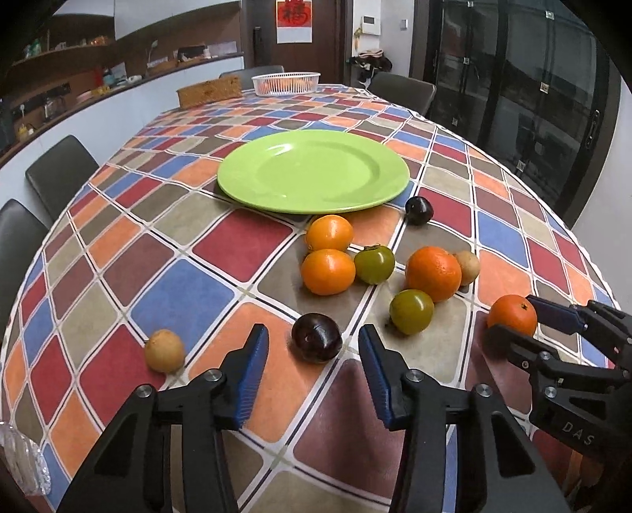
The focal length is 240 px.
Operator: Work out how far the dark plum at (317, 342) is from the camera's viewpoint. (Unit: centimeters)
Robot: ~12.2 cm.
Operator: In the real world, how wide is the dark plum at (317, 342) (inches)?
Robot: ~1.1 in.
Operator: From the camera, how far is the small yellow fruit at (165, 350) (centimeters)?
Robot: ~11.3 cm.
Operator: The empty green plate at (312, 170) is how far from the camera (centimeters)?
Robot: ~27.0 cm.
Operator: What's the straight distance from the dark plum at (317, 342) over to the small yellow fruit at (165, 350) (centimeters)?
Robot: ~8.6 cm.
